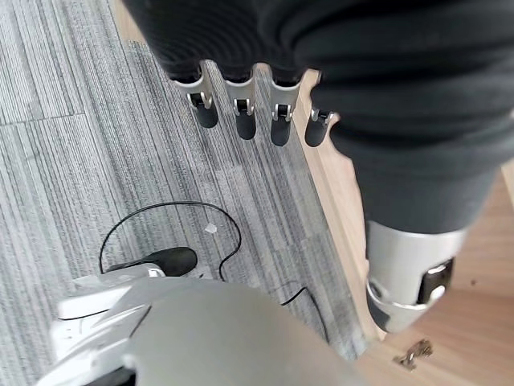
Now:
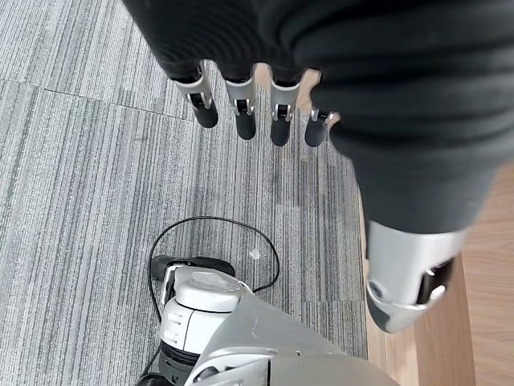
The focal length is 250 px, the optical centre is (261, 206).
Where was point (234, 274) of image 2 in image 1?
[195, 255]
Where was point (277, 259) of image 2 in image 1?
[235, 224]
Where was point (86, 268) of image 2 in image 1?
[39, 309]
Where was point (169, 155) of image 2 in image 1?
[74, 161]
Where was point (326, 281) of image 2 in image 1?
[289, 226]
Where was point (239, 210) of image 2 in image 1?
[178, 191]
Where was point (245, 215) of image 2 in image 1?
[186, 193]
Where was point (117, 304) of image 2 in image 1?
hidden
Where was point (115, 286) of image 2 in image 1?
hidden
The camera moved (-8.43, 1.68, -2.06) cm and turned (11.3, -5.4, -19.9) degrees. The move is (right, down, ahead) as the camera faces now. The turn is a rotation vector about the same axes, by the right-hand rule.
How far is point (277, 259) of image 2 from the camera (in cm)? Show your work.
In image 1: (235, 224)
Lens distortion: small
Corrected for the turn = (235, 224) rotated by (-11.3, 5.4, 19.9) degrees = (244, 267)
Parallax in x = 244 − 277 = -33 px
Pixels from centre = 244 − 261 = -17 px
Depth = (focal length × move right − pixels from centre × move ahead) / parallax = (250 × (-8.43) − (-17) × (-2.06)) / (-33) = (-2107.5 − 35.02) / (-33) = -2142.52 / (-33) = 64.9 cm
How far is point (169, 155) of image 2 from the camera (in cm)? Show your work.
In image 1: (74, 161)
Lens distortion: small
Corrected for the turn = (74, 161) rotated by (-11.3, 5.4, 19.9) degrees = (129, 160)
Parallax in x = 129 − 169 = -40 px
Pixels from centre = 129 − 261 = -132 px
Depth = (focal length × move right − pixels from centre × move ahead) / parallax = (250 × (-8.43) − (-132) × (-2.06)) / (-40) = (-2107.5 − 271.92) / (-40) = -2379.42 / (-40) = 59.5 cm
